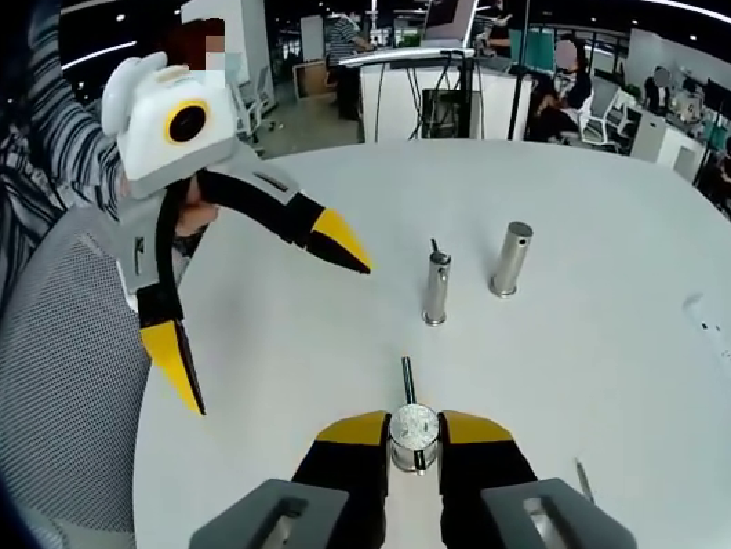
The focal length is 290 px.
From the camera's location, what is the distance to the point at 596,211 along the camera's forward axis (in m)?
0.305

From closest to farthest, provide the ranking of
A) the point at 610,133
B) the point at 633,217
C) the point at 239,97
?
the point at 633,217 → the point at 239,97 → the point at 610,133

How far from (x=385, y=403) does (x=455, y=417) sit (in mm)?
84

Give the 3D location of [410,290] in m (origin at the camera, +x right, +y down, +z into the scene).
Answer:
(0.037, 0.013, 0.241)

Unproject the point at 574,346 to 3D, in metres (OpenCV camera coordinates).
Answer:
(0.163, 0.057, 0.180)

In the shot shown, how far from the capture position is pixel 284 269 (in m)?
0.275

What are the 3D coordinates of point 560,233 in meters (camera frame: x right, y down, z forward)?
(0.221, -0.049, 0.276)

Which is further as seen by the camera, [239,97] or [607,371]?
[239,97]

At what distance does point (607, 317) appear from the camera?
0.191 m

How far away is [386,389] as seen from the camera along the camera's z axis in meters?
0.182

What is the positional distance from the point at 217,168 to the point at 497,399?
0.237m

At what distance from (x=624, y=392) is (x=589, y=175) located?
0.418 metres

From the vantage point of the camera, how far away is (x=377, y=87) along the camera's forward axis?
1663 millimetres

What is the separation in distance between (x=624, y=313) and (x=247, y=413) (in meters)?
0.332

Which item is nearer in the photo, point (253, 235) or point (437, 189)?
point (253, 235)

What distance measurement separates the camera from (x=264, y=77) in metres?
2.944

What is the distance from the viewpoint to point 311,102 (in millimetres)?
4207

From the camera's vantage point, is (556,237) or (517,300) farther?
(556,237)

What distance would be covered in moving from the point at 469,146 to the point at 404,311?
0.383m

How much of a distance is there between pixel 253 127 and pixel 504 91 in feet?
6.735

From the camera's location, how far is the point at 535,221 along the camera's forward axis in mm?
295

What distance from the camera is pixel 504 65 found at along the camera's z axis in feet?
5.564

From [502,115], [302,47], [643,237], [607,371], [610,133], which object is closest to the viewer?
[607,371]
